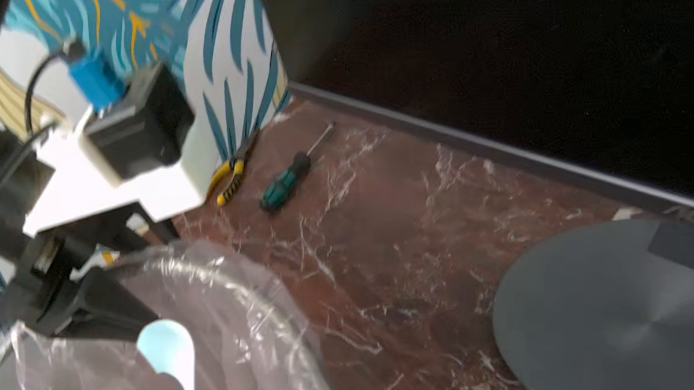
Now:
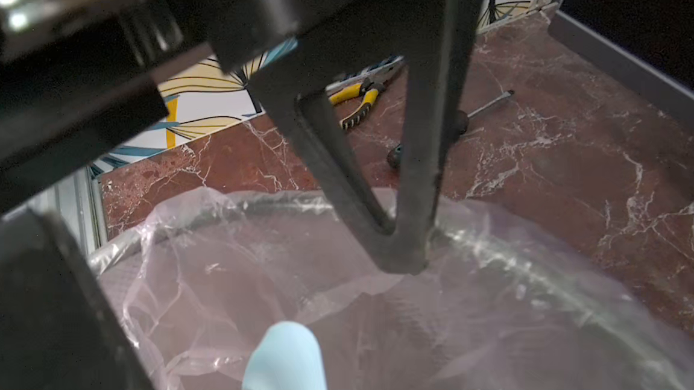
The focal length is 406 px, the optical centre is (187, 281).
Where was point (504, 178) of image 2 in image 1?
[348, 185]
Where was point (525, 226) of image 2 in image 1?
[197, 245]
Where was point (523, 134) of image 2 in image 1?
[352, 148]
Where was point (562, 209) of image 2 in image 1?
[393, 191]
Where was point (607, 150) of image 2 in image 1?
[412, 136]
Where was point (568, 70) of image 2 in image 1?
hidden
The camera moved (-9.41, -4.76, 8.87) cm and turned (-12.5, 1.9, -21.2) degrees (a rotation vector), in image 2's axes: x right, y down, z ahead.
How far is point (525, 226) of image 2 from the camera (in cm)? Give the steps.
Same point in image 1: (197, 245)
Lens distortion: small
With the camera's turn undone = (197, 245) rotated by (12.5, -1.9, 21.2) degrees = (214, 159)
Shift in x = 214 − 525 = -311 px
Pixels from centre = 214 − 187 = 27 px
Depth = (focal length × move right − pixels from centre × move ahead) ÷ shift = (406 × (-9.41) − 27 × 8.87) ÷ (-311) = (-3820.46 − 239.49) ÷ (-311) = -4059.95 ÷ (-311) = 13.1 cm
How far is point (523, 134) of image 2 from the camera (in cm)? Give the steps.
Same point in image 1: (352, 148)
Lens distortion: small, but non-square pixels can throw off triangulation
Depth ≈ 46.3 cm
